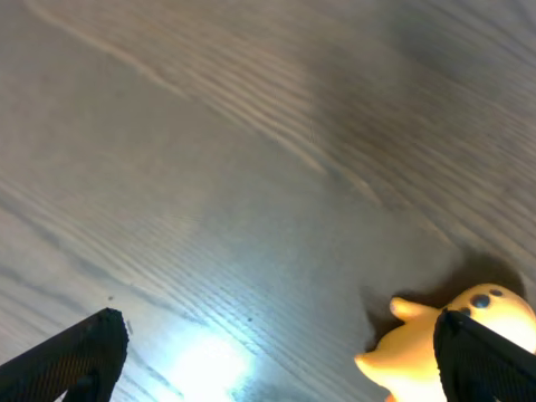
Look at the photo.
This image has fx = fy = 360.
**How close are the fingertips to the yellow dinosaur toy, distance-wise (meters)?**
Around 0.225 m to the yellow dinosaur toy.

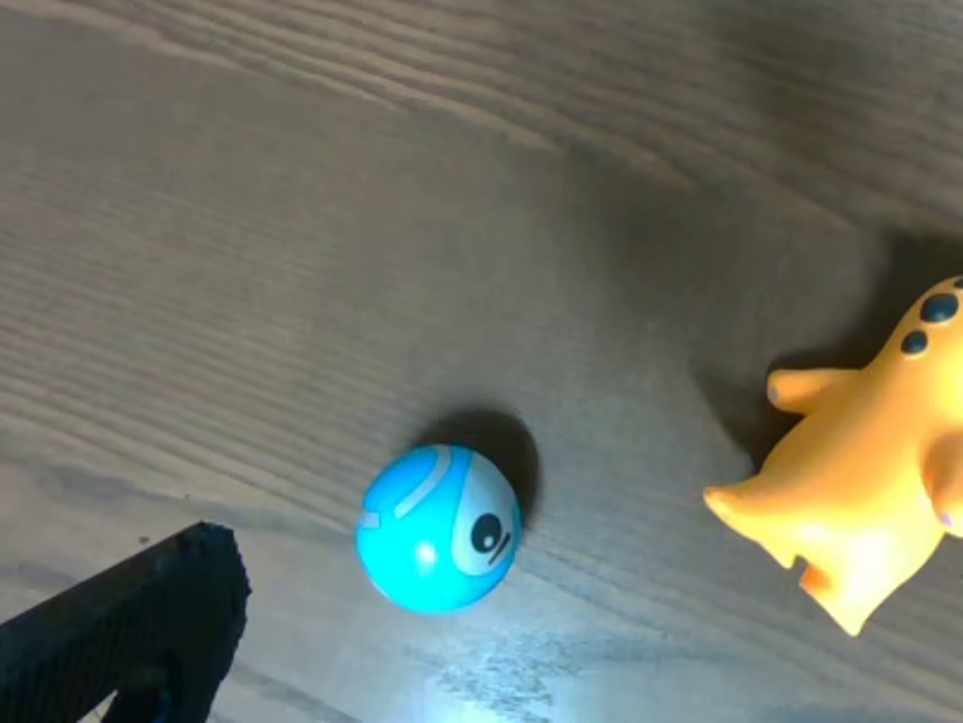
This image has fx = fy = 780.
**How close are the fingertips to the blue ball, distance-wise (meters)?**
Around 0.179 m to the blue ball.

